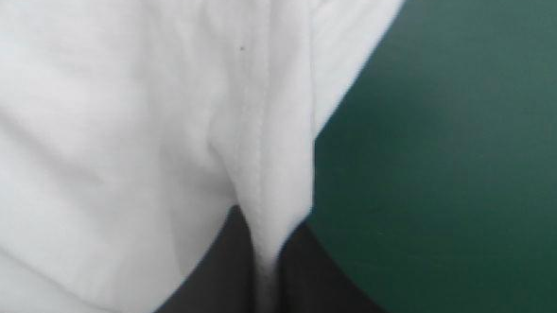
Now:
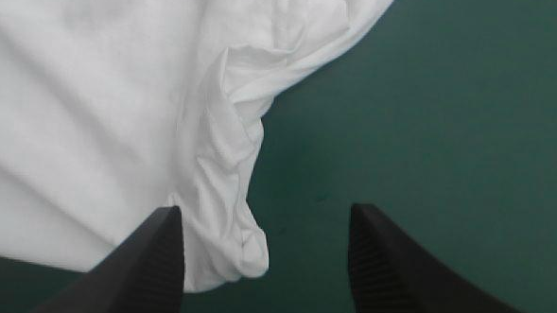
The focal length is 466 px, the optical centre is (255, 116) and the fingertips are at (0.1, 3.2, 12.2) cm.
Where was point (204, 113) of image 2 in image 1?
[182, 100]
